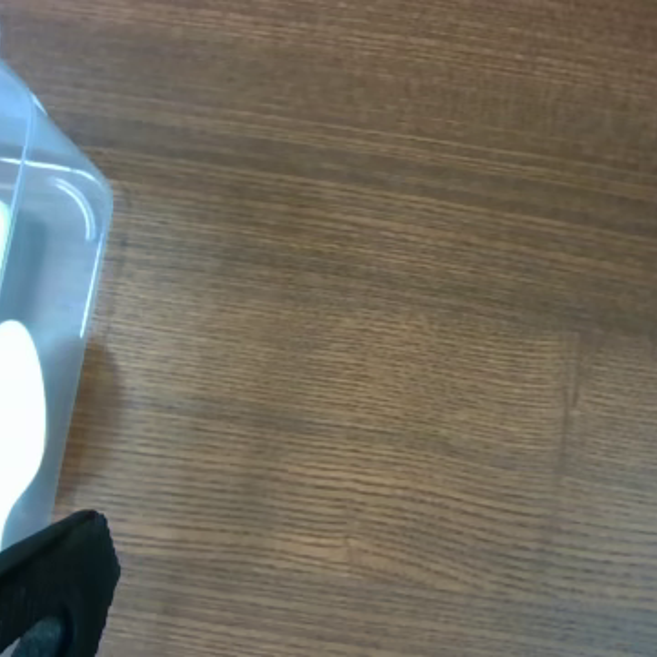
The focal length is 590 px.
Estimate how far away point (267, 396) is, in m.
0.224
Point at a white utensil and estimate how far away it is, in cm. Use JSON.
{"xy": [10, 429], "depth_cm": 19.8}
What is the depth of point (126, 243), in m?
0.229
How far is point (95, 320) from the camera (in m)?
0.224
